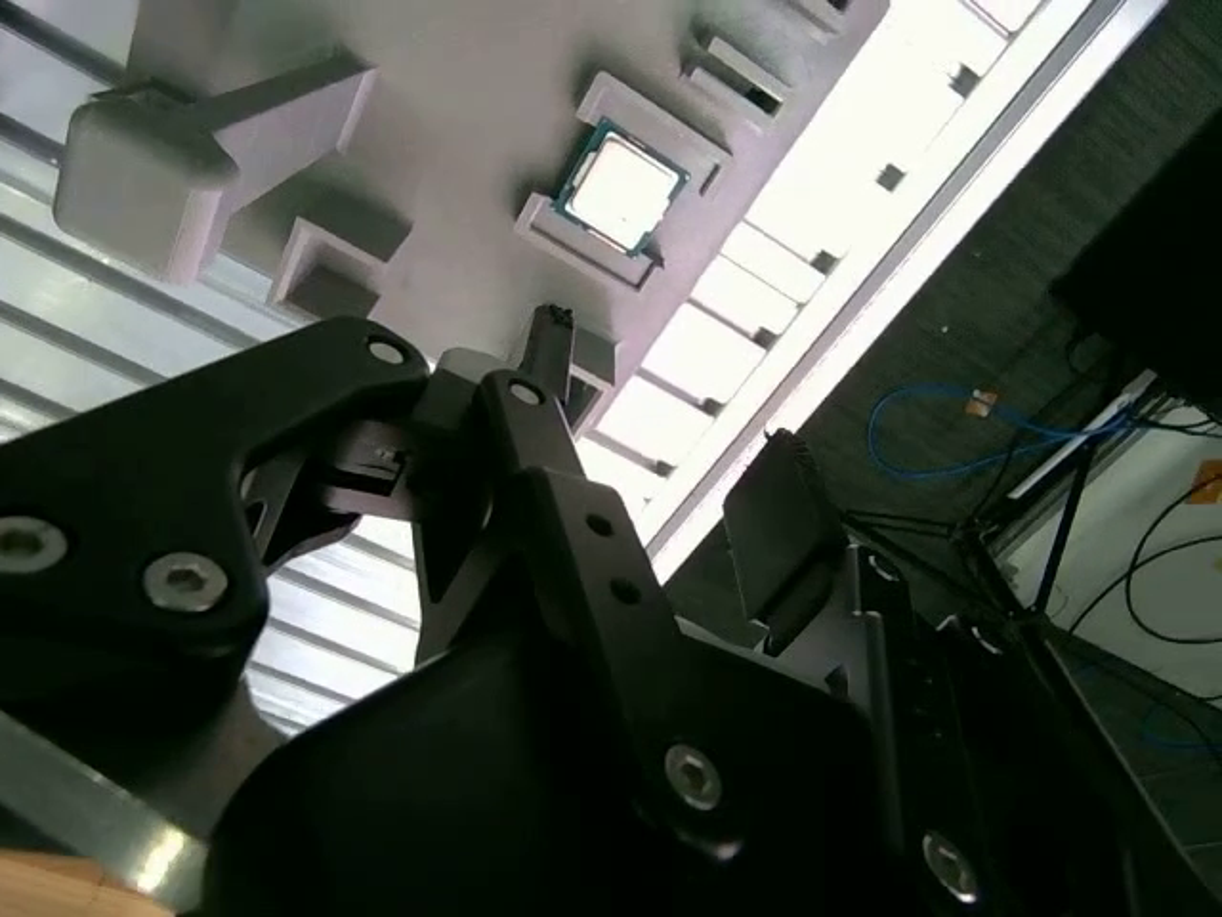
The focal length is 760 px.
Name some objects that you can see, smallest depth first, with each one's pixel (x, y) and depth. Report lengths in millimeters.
- blue cable: [1051, 438]; 1329 mm
- black cable: [883, 520]; 1422 mm

